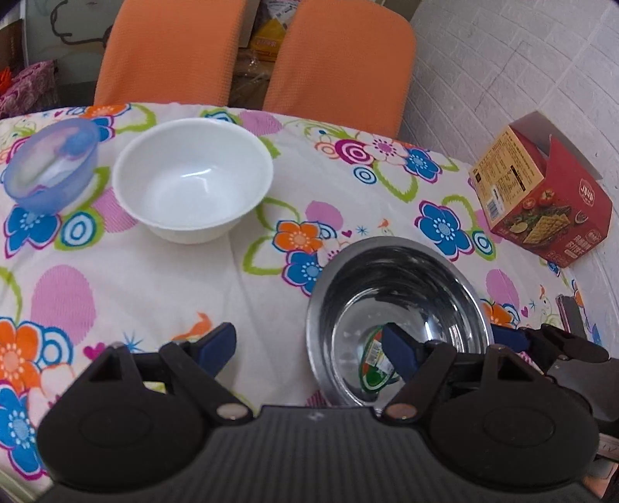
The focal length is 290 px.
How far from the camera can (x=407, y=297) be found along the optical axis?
0.601 feet

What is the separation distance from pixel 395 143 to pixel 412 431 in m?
0.38

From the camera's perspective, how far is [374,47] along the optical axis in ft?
1.98

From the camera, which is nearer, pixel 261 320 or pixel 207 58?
pixel 261 320

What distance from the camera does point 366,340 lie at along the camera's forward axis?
0.552ft

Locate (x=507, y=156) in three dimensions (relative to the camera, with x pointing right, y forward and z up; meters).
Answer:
(0.257, 0.317, 0.139)

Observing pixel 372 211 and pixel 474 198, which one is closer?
pixel 372 211

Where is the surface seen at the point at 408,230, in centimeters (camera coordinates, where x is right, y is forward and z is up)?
(9.0, 28.1, 2.7)

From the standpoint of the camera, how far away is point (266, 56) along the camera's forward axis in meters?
0.84

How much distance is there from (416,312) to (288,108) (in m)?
0.66

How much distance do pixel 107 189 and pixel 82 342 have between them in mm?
134

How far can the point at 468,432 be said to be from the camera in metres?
0.05

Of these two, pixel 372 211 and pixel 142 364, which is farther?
pixel 372 211

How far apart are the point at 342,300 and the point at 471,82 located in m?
0.80

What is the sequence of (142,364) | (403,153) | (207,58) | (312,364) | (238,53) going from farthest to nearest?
(238,53) → (207,58) → (403,153) → (312,364) → (142,364)

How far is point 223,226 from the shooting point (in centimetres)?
16.9

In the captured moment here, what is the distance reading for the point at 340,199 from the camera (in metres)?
0.27

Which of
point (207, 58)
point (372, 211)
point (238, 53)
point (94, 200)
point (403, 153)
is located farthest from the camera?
point (238, 53)

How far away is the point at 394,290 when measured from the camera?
18.3 cm

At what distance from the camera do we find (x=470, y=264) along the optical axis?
0.29 meters

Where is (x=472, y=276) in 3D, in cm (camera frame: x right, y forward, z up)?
(16.5, 28.0, -2.0)

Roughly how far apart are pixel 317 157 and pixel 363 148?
2.92 inches

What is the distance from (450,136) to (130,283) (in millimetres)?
834
